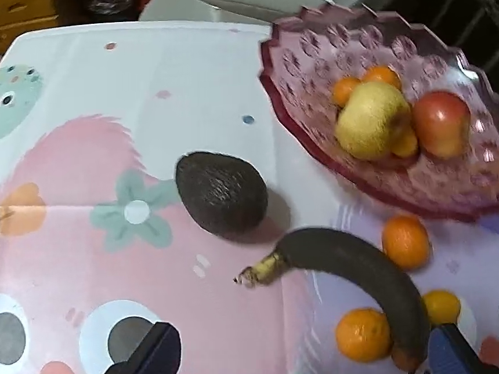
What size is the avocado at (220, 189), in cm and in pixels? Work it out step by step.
Actual size: about 5.6 cm
Endpoints: (211, 233), (228, 155)
Apparent size = sqrt((228 - 211)^2 + (233 - 155)^2) = 80 px
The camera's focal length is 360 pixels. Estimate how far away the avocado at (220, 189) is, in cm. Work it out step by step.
Depth = focal length * actual size / apparent size = 360 * 5.6 / 80 = 25.2 cm
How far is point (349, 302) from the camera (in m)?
0.277
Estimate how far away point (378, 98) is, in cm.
27.4
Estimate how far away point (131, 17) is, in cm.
113.2
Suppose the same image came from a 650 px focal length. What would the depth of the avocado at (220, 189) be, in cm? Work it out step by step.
Depth = focal length * actual size / apparent size = 650 * 5.6 / 80 = 45.5 cm
